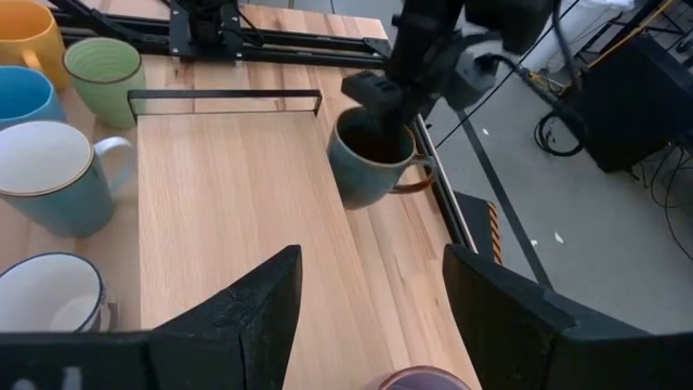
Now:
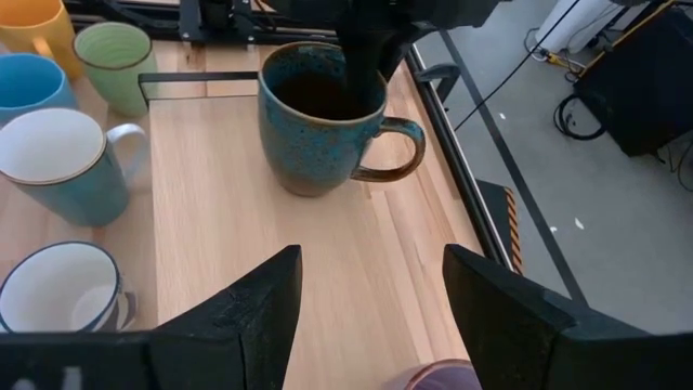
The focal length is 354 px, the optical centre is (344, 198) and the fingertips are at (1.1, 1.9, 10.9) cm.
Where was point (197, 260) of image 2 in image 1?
[181, 271]
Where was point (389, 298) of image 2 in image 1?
[366, 308]
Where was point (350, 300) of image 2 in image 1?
[329, 310]
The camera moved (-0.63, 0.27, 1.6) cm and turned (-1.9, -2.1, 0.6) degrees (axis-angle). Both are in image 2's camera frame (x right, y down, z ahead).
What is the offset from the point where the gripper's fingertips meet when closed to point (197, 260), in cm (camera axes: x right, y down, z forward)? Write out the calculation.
Same point in image 1: (181, 271)
Lens distortion: small
With the camera's turn undone = (181, 271) rotated by (1.9, 2.1, -0.6) degrees = (198, 259)
Disparity in x = 198 − 197 = 1 px, too small to triangulate
Depth by eye ≈ 29.5 cm
Right of the camera ≈ -12.4 cm
Down from the camera ≈ 5.2 cm
From the fingertips = (right, down, depth) − fingertips = (-12.4, 5.2, 29.5) − (1.1, 1.9, 10.9) = (-13.5, 3.3, 18.6) cm
If I closed now, would that point be between the fingertips? no
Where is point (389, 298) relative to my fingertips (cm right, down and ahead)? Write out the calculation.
Same point in image 1: (366, 308)
Lens distortion: small
With the camera's turn undone = (366, 308) rotated by (1.9, 2.1, -0.6) degrees = (380, 295)
Disparity in x = 380 − 389 = -9 px, too small to triangulate
Depth by eye ≈ 31.9 cm
Right of the camera = (x − centre x) × depth / focal length = (389 − 344) × 31.9 / 354 = 4.1 cm
Down from the camera = (y − centre y) × depth / focal length = (298 − 198) × 31.9 / 354 = 9.0 cm
From the fingertips = (right, down, depth) − fingertips = (4.1, 9.0, 31.9) − (1.1, 1.9, 10.9) = (3.0, 7.1, 21.0) cm
If I closed now, would that point be between the fingertips? no
